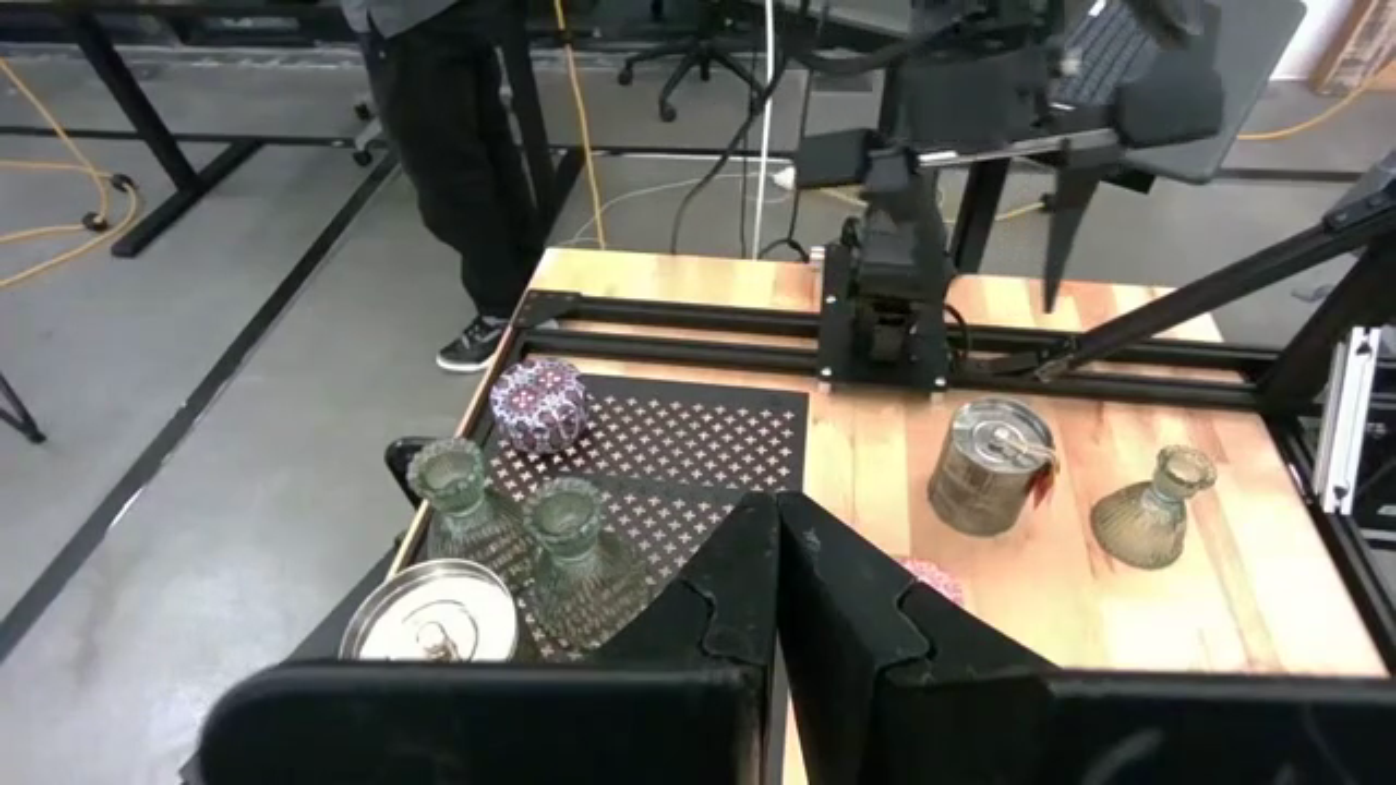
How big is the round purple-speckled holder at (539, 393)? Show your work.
Physical span ≈ 6.0 cm
Opposite edges: (491, 406), (585, 406)
Span in pixels = 585 - 491 = 94 px
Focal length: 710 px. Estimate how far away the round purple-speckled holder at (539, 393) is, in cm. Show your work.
Depth = focal length × physical span / span in pixels = 710 × 6.0 / 94 = 45.3 cm
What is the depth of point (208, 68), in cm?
320.2
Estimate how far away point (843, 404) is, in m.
0.679
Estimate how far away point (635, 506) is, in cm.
44.9
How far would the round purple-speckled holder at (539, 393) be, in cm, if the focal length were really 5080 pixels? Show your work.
Depth = focal length × physical span / span in pixels = 5080 × 6.0 / 94 = 324.3 cm
